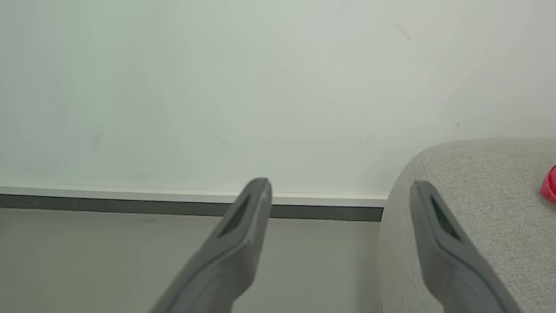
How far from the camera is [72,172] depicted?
0.902 m

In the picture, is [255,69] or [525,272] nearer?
[525,272]

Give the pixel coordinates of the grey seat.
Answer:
(499,269)

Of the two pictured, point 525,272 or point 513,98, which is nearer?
point 525,272

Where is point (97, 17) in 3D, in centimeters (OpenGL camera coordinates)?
(-32.3, 25.1, -70.7)

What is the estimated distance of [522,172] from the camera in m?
0.333

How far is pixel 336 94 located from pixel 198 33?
27.4cm

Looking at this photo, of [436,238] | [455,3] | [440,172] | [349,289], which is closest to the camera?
[436,238]

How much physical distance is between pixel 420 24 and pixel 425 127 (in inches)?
7.96

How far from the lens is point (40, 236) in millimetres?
885

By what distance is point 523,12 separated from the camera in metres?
0.545

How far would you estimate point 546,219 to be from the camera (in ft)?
0.881

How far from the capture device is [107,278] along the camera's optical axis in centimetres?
75.1

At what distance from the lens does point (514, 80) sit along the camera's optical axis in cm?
60.2

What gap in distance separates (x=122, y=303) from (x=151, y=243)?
15.7 centimetres

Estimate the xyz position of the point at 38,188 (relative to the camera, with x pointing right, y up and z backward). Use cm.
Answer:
(-56.2, -7.6, -93.4)

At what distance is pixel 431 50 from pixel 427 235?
2.032 feet

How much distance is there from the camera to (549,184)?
10.96 inches
